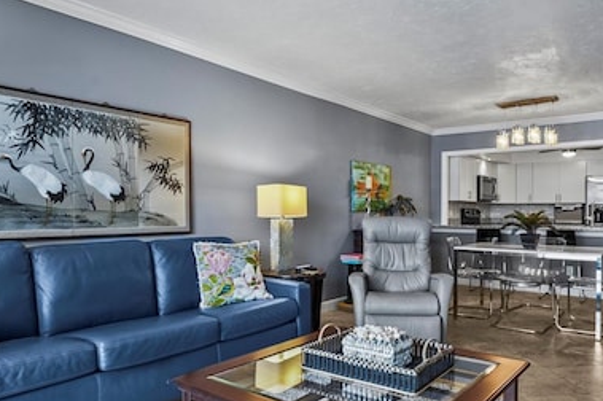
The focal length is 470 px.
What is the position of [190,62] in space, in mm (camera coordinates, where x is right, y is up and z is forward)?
(-892, 1128, 4018)

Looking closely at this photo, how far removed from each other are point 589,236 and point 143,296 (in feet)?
18.5

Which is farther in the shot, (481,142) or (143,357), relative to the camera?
(481,142)

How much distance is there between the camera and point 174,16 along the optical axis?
136 inches

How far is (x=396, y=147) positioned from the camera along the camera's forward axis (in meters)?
6.62

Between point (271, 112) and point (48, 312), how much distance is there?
8.83 ft

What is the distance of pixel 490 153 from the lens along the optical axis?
7.41m

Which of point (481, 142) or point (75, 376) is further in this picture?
point (481, 142)

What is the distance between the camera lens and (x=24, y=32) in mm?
3108

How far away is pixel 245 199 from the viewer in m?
4.42

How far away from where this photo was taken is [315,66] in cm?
444

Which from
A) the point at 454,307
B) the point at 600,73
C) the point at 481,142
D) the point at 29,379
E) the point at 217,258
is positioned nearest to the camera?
the point at 29,379

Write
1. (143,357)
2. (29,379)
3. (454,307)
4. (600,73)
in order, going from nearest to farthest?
(29,379)
(143,357)
(600,73)
(454,307)

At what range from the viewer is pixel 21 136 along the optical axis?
121 inches

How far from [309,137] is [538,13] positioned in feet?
8.66

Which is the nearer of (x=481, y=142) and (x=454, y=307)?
(x=454, y=307)

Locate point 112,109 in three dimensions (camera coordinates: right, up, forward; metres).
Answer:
(-1.31, 0.64, 3.49)

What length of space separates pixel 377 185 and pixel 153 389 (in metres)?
4.12

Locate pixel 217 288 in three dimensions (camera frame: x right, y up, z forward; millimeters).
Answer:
(-565, -611, 3328)

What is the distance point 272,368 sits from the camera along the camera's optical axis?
203 cm

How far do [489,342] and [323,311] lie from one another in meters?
1.92

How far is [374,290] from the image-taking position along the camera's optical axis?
3982 mm

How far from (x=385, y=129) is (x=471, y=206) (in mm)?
2736
